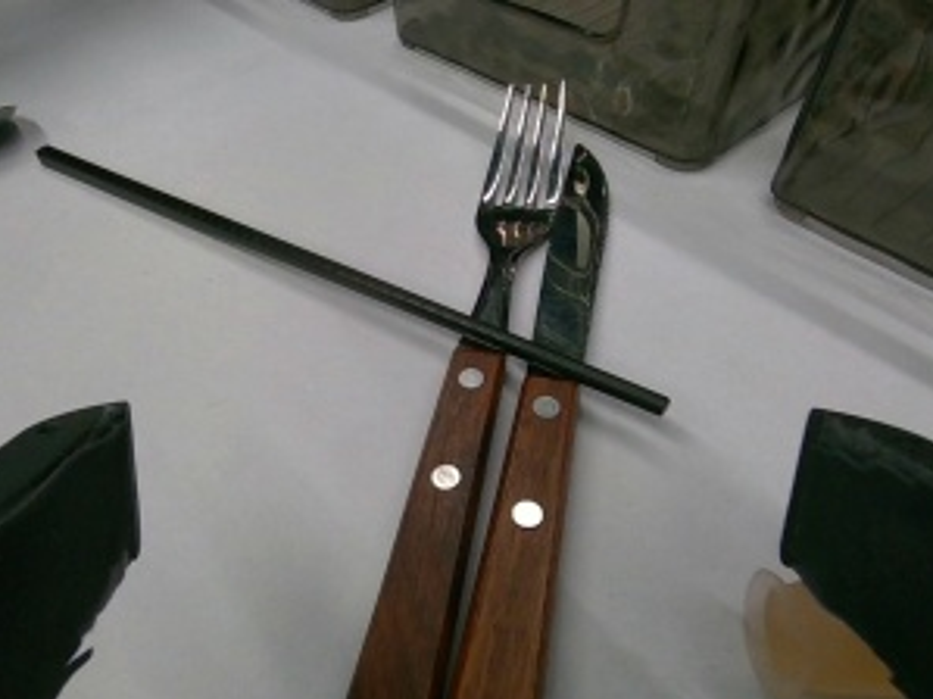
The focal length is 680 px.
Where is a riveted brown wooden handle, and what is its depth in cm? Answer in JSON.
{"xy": [397, 691], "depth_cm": 11.3}
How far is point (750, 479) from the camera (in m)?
0.14
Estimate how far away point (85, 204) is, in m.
0.24
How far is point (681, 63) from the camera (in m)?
0.19
